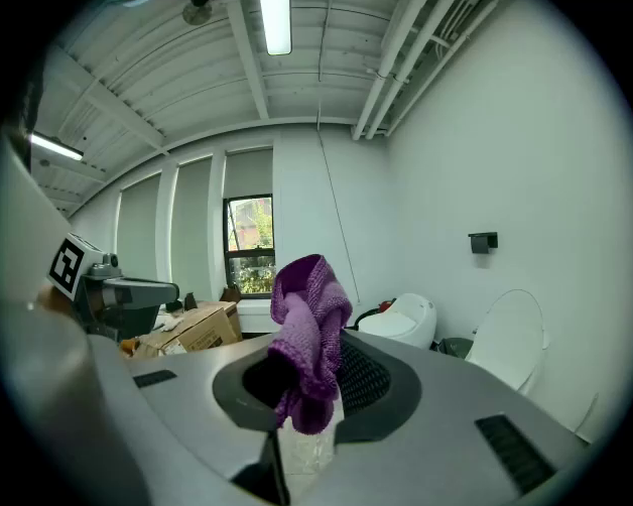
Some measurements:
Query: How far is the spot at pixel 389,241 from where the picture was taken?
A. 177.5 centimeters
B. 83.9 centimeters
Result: A. 177.5 centimeters
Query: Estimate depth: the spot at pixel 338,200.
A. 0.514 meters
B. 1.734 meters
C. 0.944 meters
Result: B. 1.734 meters
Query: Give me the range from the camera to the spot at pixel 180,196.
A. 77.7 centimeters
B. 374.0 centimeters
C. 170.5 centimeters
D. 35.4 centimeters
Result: C. 170.5 centimeters
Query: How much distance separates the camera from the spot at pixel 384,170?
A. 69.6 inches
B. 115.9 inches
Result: A. 69.6 inches
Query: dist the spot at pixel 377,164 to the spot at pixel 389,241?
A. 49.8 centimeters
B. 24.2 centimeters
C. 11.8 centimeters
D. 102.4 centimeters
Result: D. 102.4 centimeters
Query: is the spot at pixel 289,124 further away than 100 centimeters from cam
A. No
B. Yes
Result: B. Yes
